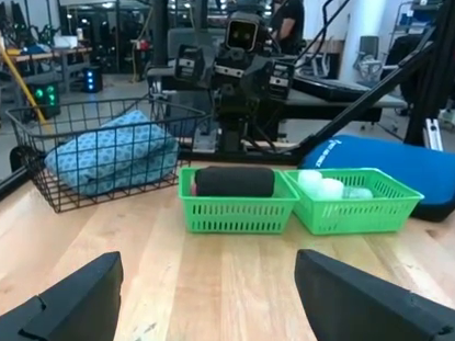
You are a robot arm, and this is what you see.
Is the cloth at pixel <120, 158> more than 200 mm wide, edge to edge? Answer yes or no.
no
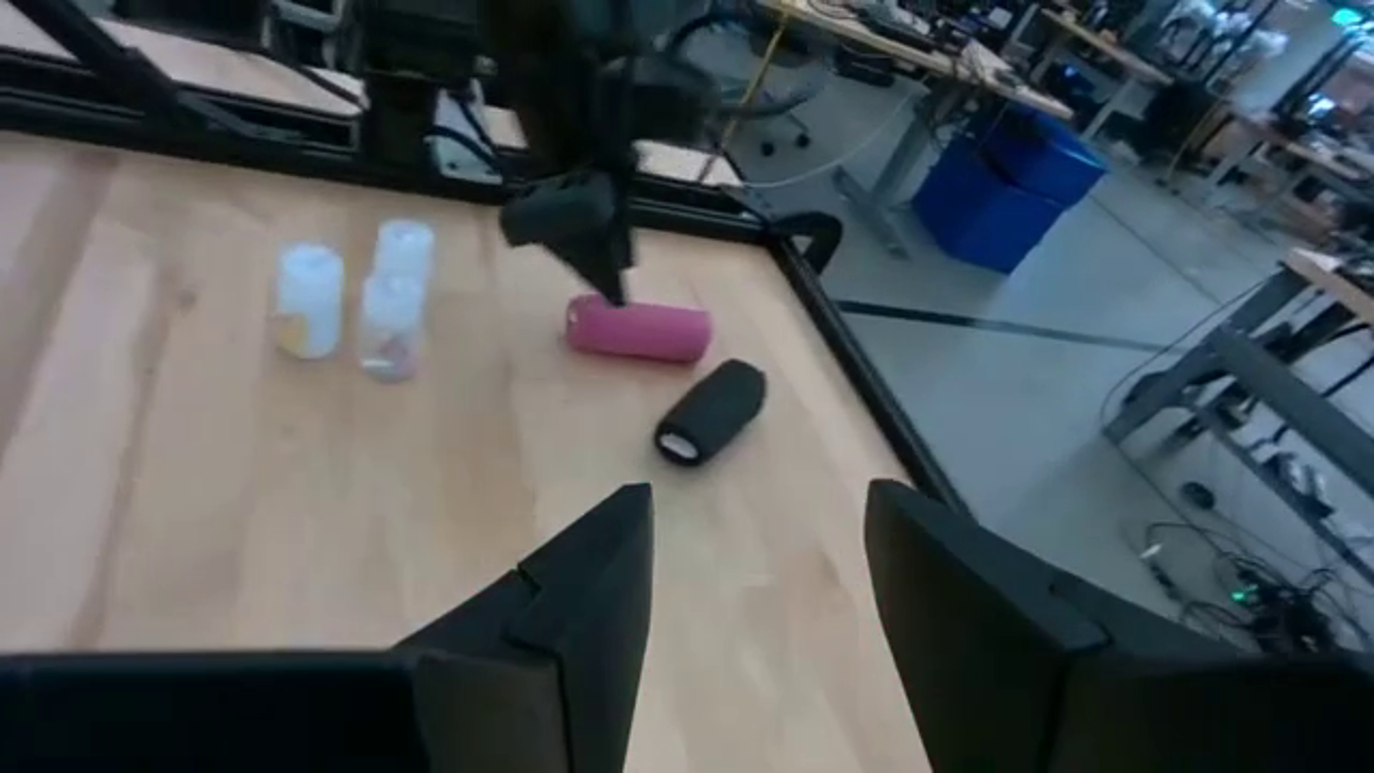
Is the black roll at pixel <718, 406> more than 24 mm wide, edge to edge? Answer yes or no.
yes
